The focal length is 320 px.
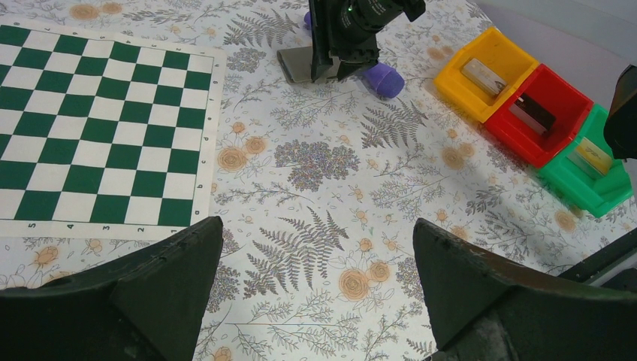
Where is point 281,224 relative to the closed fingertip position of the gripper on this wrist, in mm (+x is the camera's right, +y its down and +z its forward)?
(-49, 35, 278)

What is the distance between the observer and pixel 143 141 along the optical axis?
43.3cm

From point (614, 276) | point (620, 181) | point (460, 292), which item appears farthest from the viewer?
point (620, 181)

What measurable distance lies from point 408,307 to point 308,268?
0.457 feet

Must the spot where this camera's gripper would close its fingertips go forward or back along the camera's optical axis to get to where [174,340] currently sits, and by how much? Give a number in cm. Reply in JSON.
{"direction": "back", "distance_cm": 4.9}

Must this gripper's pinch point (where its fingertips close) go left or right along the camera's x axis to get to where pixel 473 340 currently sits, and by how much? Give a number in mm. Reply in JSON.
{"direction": "right", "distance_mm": 45}

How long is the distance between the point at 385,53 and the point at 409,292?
1.507 ft

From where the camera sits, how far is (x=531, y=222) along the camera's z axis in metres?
0.53

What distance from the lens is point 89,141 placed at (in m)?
0.42

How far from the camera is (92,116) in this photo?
43.3 cm

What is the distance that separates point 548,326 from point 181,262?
0.10 m

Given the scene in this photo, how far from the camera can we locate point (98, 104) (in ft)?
1.45

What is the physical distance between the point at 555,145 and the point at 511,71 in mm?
198

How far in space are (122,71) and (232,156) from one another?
0.707 ft

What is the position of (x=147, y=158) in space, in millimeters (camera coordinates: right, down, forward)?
(-228, -34, 424)

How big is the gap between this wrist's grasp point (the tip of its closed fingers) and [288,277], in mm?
269

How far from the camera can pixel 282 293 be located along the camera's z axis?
387 mm

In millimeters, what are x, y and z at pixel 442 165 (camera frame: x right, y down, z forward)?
(205, -32, 542)

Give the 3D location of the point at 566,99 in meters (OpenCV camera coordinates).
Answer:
(0.473, -0.162, 0.614)

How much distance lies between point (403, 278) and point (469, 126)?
1.093 feet

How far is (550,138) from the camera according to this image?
595 millimetres

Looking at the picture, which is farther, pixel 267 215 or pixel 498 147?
pixel 498 147

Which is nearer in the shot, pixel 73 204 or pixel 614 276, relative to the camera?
pixel 73 204

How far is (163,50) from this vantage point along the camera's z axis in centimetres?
51.4

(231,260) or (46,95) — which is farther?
(46,95)

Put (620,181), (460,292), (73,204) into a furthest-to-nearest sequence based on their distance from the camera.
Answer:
(620,181) → (73,204) → (460,292)

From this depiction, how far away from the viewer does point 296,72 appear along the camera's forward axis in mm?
540
